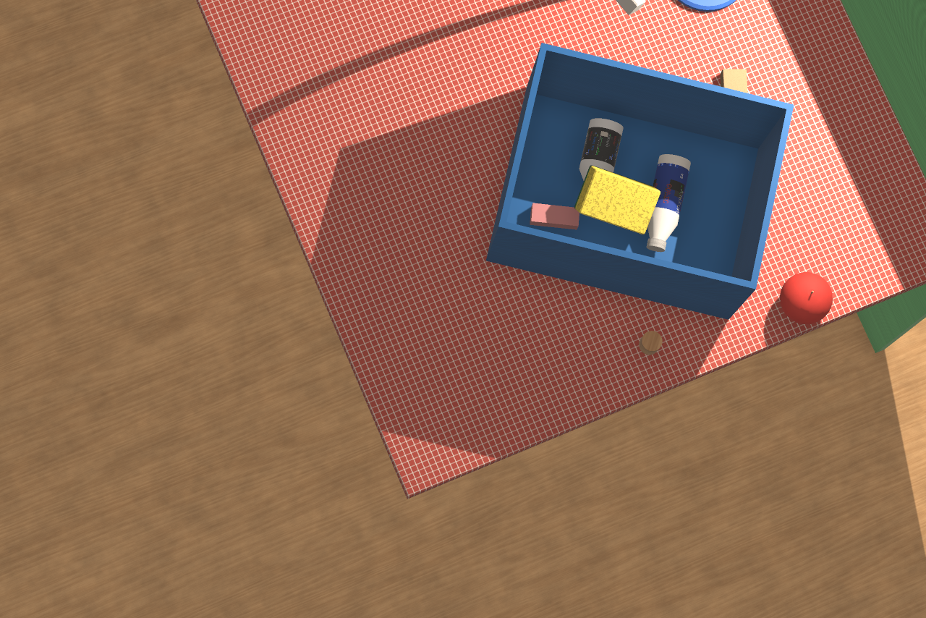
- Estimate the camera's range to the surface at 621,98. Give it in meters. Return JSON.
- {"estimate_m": 3.72}
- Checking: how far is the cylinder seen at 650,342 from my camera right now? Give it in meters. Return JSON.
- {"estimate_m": 3.69}
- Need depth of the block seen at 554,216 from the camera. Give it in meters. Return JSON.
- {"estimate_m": 3.73}
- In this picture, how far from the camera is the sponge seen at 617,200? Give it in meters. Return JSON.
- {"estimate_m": 3.69}
